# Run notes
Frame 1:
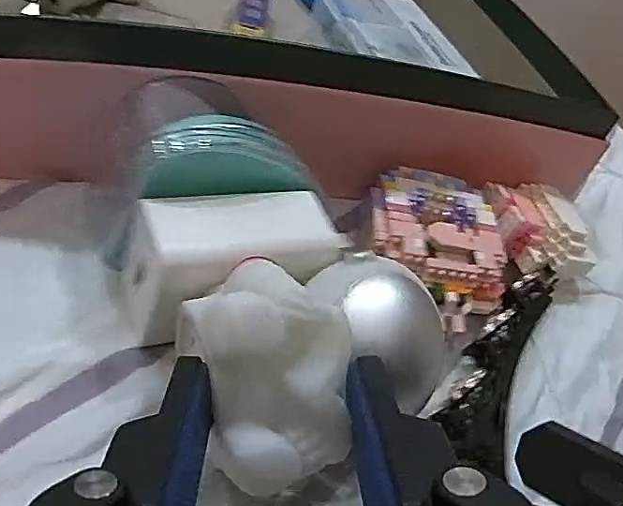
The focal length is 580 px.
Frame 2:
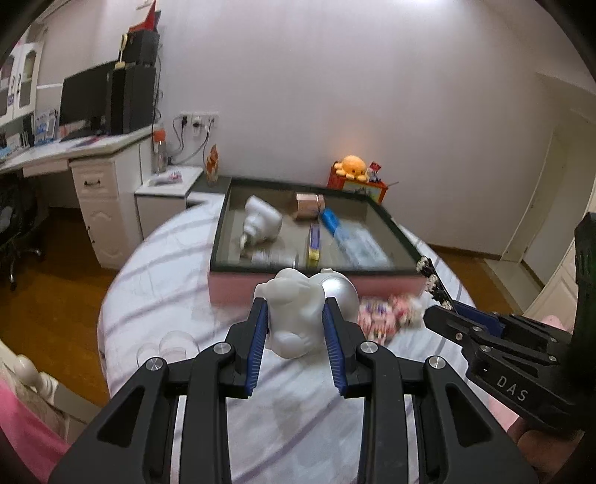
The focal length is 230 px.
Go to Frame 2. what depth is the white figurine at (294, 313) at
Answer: 12.2 centimeters
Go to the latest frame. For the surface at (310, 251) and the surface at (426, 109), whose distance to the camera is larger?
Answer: the surface at (426, 109)
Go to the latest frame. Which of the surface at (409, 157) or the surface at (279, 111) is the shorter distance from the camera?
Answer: the surface at (279, 111)
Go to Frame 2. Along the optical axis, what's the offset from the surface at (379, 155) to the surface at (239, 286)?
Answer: -114.3 centimeters
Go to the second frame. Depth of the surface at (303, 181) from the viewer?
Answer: 143.5 centimeters
